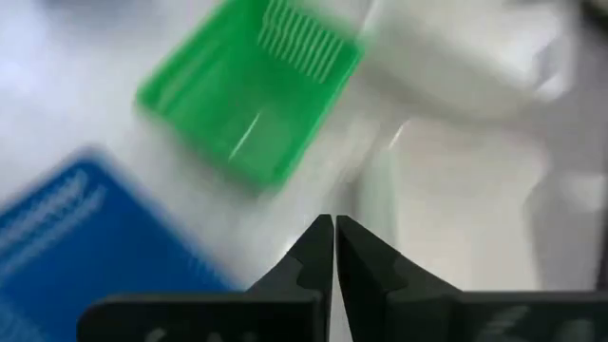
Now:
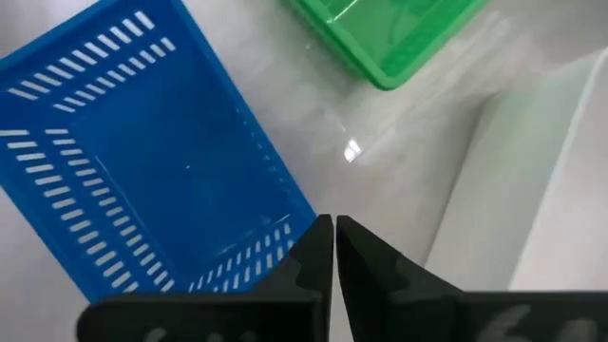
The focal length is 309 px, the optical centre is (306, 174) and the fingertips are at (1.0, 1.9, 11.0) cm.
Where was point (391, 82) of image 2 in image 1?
[280, 180]
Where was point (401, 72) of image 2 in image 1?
[284, 171]
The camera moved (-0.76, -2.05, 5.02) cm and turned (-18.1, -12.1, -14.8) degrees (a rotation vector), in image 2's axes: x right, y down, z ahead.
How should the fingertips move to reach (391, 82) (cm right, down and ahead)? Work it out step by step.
Match in image 1: (280, 180)
Lens distortion: small
With the camera's turn undone = (280, 180) rotated by (18.1, 12.1, 14.8) degrees = (358, 82)
Parallax in x = 358 - 391 = -33 px
Pixels from centre = 358 - 306 = 52 px
Depth = (focal length · move right - pixels from centre · move ahead) / parallax = (309 · (-0.76) - 52 · 5.02) / (-33) = (-234.84 - 261.04) / (-33) = -495.88 / (-33) = 15.0 cm
Right of the camera = (x - centre x) · depth / focal length = (391 - 306) · 15.0 / 309 = 4.1 cm
Down from the camera = (y - centre y) · depth / focal length = (82 - 174) · 15.0 / 309 = -4.5 cm
From the fingertips = (right, down, depth) - fingertips = (4.1, -4.5, 15.0) - (1.0, 1.9, 11.0) = (3.1, -6.4, 4.0) cm
Between the fingers? no
